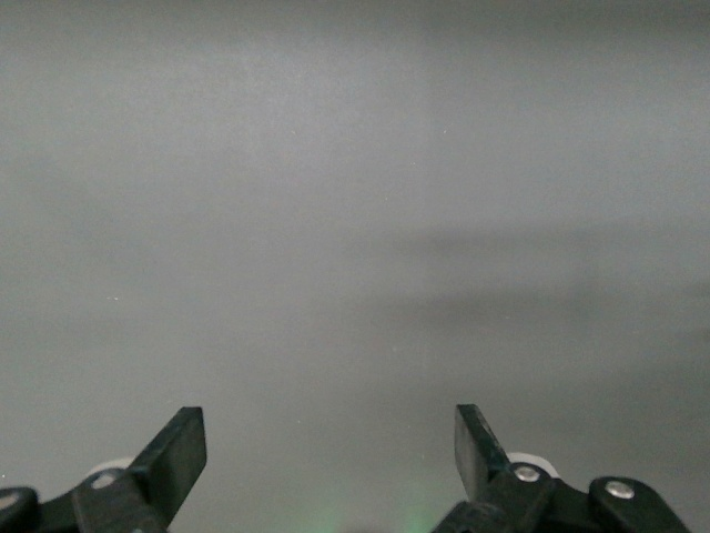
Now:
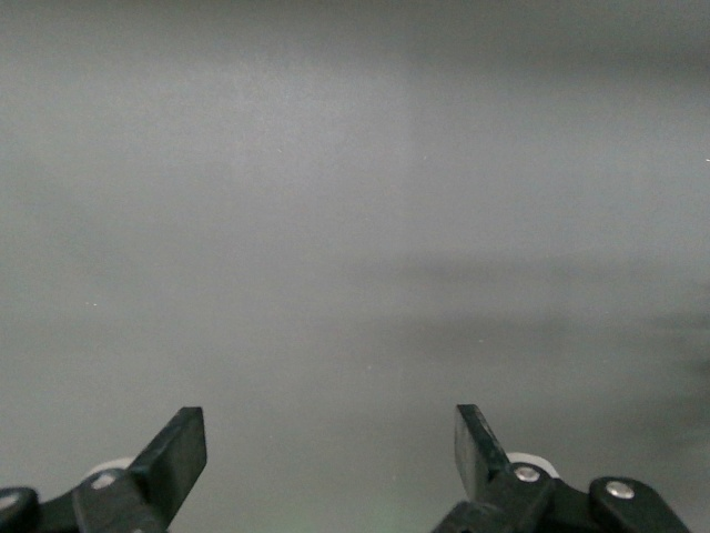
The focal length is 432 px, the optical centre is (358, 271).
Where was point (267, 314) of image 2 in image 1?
[290, 300]
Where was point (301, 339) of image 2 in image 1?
[324, 323]
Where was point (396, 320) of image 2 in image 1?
[420, 300]
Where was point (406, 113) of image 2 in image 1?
[423, 86]
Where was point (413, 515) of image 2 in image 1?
[442, 491]
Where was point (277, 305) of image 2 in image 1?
[299, 291]
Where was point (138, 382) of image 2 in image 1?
[164, 373]
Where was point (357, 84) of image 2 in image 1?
[372, 59]
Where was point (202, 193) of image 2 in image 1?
[217, 180]
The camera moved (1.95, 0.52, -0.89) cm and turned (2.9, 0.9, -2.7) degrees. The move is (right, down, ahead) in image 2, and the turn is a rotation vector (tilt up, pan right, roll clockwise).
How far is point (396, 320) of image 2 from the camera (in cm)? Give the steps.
In image 1: (420, 300)
Lens distortion: small
With the camera's turn undone = (420, 300) rotated by (-2.9, -0.9, 2.7) degrees = (411, 325)
Disparity in x = 411 - 396 = 15 px
Pixels from centre = 411 - 358 = 53 px
Depth = (focal length × move right - pixels from centre × move ahead) / disparity = (432 × 1.95 - 53 × (-0.89)) / 15 = (842.4 - (-47.17)) / 15 = 889.57 / 15 = 59.3 cm
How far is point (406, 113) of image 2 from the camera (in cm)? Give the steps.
In image 1: (423, 86)
Lens distortion: small
With the camera's turn undone = (423, 86) rotated by (-2.9, -0.9, 2.7) degrees = (423, 115)
Disparity in x = 423 - 406 = 17 px
Pixels from centre = 423 - 358 = 65 px
Depth = (focal length × move right - pixels from centre × move ahead) / disparity = (432 × 1.95 - 65 × (-0.89)) / 17 = (842.4 - (-57.85)) / 17 = 900.25 / 17 = 53.0 cm
